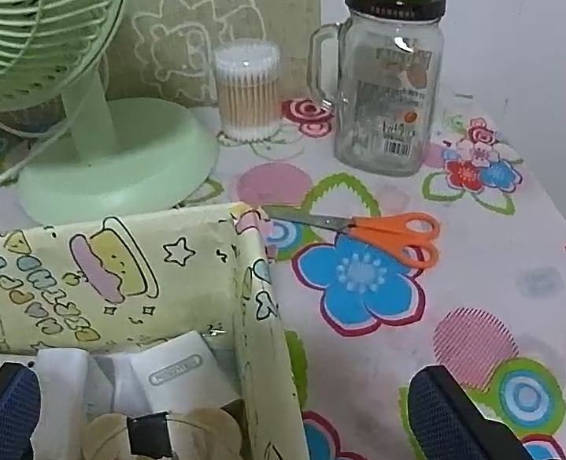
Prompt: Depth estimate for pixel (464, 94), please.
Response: 48.5 cm

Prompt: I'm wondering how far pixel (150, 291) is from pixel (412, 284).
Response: 16.4 cm

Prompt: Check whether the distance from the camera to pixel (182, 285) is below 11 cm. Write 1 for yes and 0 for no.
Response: 0

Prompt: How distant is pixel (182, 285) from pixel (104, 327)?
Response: 4.9 cm

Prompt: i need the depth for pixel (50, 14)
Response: 20.0 cm

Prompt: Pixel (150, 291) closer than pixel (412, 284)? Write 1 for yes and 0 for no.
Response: 1

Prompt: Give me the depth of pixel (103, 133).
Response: 36.2 cm

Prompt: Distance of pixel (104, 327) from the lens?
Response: 22.8 cm

